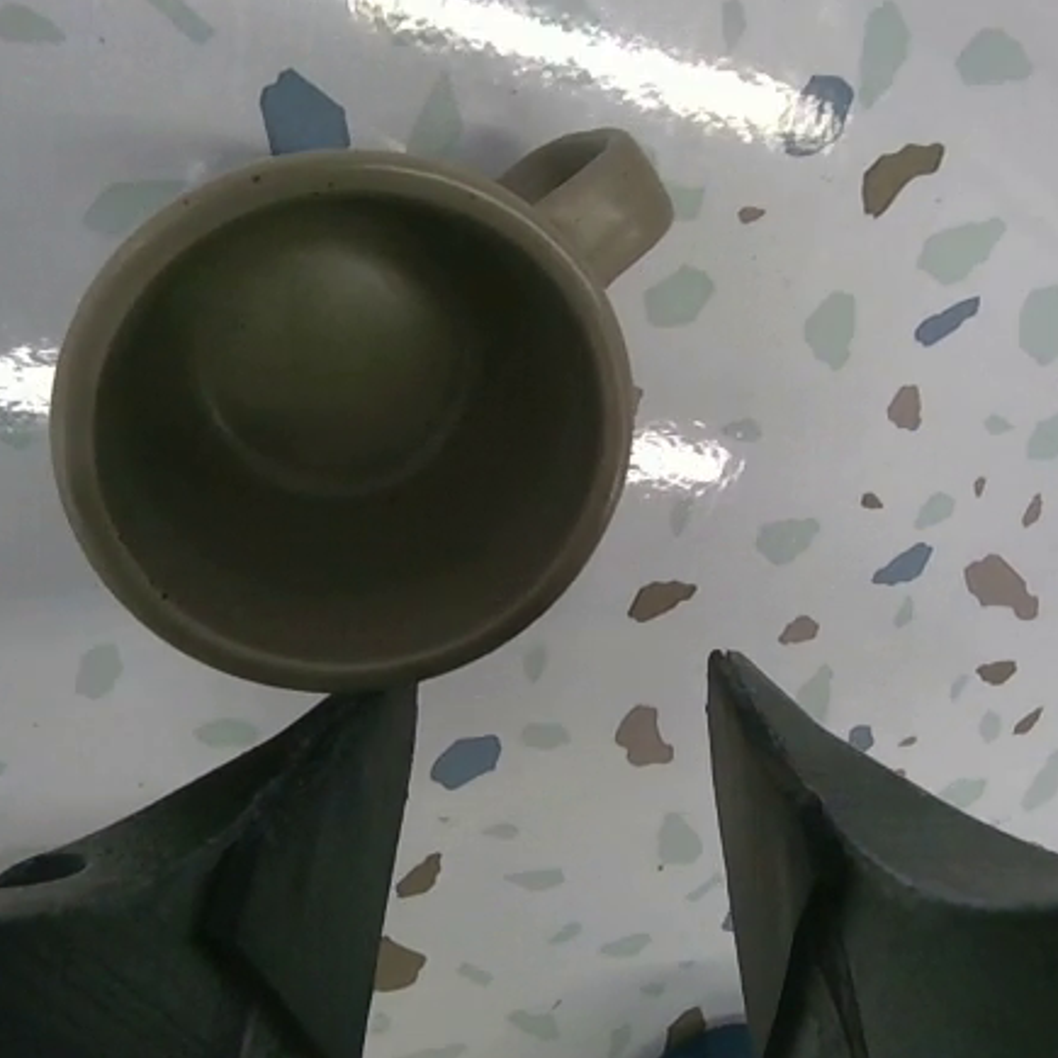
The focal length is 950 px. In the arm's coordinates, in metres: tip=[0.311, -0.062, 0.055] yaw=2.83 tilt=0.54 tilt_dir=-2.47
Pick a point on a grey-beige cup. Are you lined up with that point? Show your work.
Grey-beige cup: pixel (346, 407)
Going straight down, the gripper lands at: (502, 556)
Gap right in the picture ≈ -0.027 m
Gap up in the picture ≈ 0.035 m
Picture right, in the arm's axes = (cos(yaw), sin(yaw)) = (cos(2.83), sin(2.83)) = (-0.952, 0.307)
Picture up, in the arm's axes = (-sin(yaw), cos(yaw)) = (-0.307, -0.952)
Move = gap right × picture right + gap up × picture up = -0.027 × (-0.952, 0.307) + 0.035 × (-0.307, -0.952) = (0.015, -0.042) m
New position = tip + move = (0.311, -0.062) + (0.015, -0.042) = (0.326, -0.104) m
Length of the move = √(0.015² + (-0.042)²) = 0.045 m
Lined up (within 0.02 m)? 0.045 ≥ 0.02, so no
